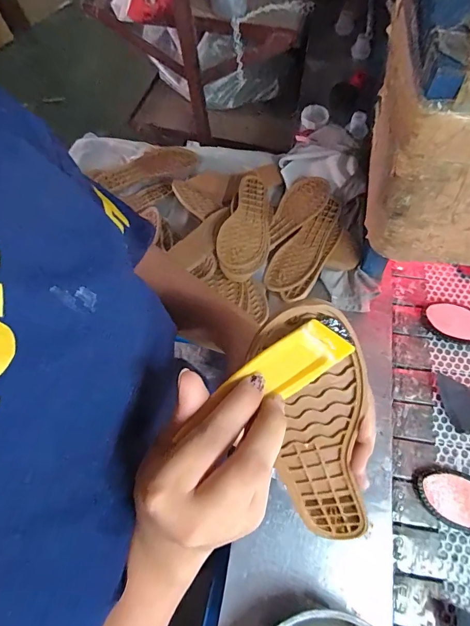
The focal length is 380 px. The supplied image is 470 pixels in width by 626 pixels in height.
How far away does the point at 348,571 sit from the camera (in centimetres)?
52.0

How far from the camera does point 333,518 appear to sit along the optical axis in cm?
32.7

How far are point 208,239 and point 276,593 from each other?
585 mm

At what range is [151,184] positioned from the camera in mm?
885

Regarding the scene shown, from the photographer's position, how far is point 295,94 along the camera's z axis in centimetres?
113.1

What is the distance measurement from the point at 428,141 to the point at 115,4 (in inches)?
31.31

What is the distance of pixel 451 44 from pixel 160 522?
521mm

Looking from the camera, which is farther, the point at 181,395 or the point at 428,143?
the point at 428,143

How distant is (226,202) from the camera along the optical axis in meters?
0.80

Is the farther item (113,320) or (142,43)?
(142,43)

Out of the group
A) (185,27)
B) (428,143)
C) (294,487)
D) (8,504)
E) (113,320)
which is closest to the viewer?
(8,504)

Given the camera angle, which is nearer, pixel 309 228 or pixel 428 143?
pixel 428 143

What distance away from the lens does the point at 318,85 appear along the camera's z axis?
104.8 cm

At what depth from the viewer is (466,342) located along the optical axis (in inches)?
26.34

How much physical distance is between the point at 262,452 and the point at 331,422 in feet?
0.38

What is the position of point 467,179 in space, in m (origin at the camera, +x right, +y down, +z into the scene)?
(0.303, -0.172, 0.469)

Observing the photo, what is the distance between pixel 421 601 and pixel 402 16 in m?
0.83

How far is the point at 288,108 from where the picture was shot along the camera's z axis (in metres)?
1.16

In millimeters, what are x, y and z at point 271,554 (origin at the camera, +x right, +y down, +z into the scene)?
(55, 354, 532)

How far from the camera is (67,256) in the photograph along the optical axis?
0.23m

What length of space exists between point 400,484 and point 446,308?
0.34m

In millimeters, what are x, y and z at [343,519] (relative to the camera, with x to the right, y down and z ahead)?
(99, 188, 325)

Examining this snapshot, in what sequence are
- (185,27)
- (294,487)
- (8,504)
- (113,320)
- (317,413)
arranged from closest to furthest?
(8,504) < (113,320) < (317,413) < (294,487) < (185,27)
